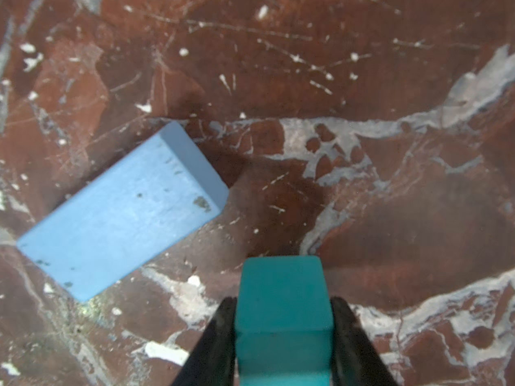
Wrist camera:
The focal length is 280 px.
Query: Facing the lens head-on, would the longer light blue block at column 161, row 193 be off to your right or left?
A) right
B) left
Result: A) right
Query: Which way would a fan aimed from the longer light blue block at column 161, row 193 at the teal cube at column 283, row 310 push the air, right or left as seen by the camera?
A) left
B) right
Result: B) right
